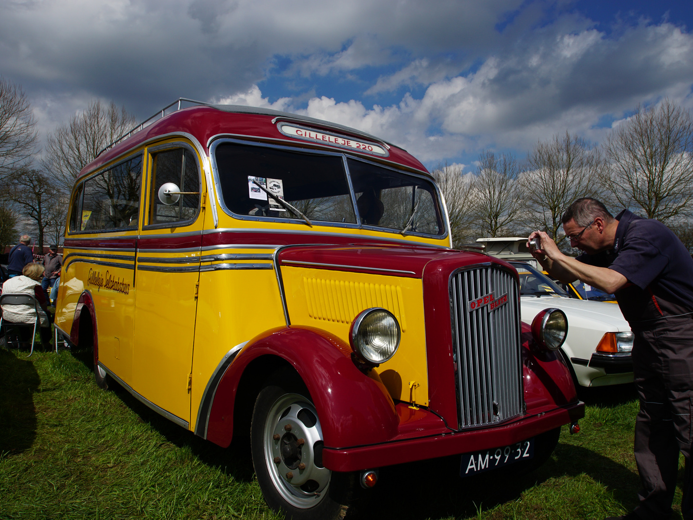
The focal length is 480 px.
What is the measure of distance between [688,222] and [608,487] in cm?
2296

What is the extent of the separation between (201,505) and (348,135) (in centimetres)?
267

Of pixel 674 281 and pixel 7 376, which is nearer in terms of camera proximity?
pixel 674 281

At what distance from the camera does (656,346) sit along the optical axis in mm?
2466

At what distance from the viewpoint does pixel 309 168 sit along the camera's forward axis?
3.36 meters

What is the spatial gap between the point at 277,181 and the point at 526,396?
6.75 ft

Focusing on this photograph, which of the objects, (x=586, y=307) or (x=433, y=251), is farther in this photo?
(x=586, y=307)

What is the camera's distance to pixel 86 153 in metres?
20.7

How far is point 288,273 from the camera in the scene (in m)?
2.96

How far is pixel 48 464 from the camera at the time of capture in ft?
10.5

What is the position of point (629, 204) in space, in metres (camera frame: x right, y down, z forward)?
(13.11, -2.55, 22.04)

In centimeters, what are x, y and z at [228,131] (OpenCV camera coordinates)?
(-77, -84, 311)

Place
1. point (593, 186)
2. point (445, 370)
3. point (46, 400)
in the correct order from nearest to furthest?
point (445, 370) < point (46, 400) < point (593, 186)

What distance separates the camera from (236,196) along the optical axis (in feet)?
9.98

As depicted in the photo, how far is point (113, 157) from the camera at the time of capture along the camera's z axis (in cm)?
446

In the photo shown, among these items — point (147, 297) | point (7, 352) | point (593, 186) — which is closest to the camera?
point (147, 297)

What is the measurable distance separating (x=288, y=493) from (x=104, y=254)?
2976 millimetres

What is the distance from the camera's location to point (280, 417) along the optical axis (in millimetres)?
2581

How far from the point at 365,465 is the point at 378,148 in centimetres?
250

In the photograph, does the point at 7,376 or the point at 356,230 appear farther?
the point at 7,376

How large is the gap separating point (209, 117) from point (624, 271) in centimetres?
262

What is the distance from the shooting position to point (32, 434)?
3726 mm

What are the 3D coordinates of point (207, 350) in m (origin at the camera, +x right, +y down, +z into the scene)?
(-0.85, 0.55, 2.91)
